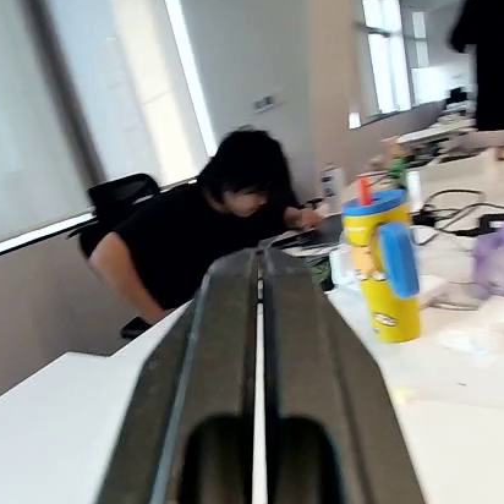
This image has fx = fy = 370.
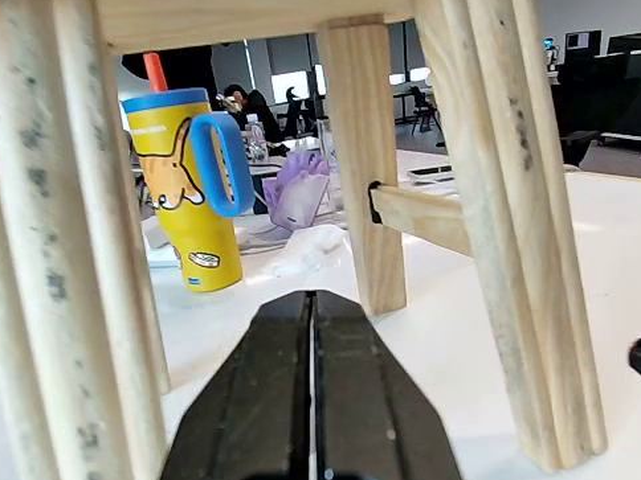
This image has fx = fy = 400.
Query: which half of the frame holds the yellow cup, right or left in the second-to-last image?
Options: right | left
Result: right
